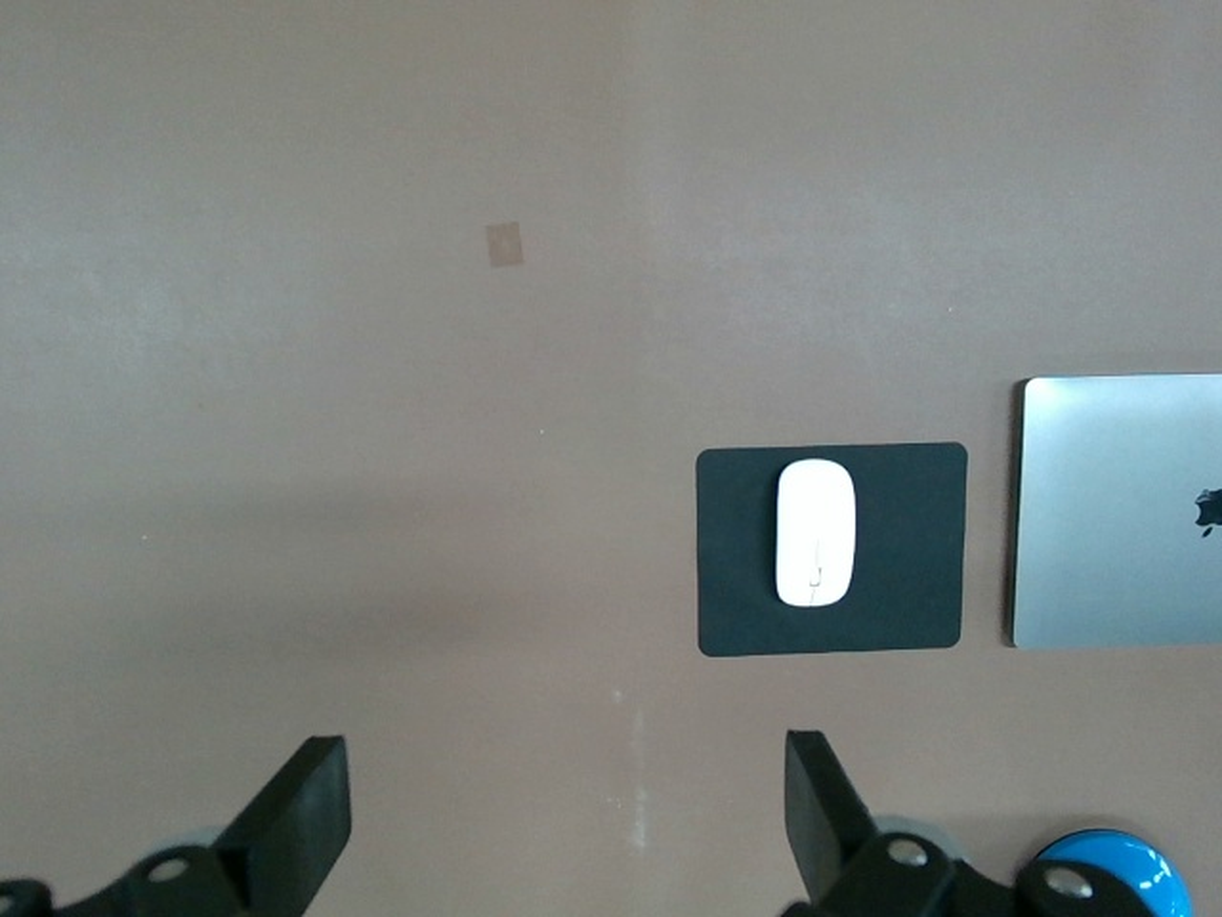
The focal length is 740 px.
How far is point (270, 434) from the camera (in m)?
0.547
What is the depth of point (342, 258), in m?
0.531
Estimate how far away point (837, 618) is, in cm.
57.8
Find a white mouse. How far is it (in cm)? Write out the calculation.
Position in the image: (816, 497)
Opposite edges: (815, 459), (815, 606)
Apparent size = 606 - 459 = 147 px
Physical size ~ 11.3 cm
Depth = focal length * physical size / apparent size = 740 * 11.3 / 147 = 56.9 cm
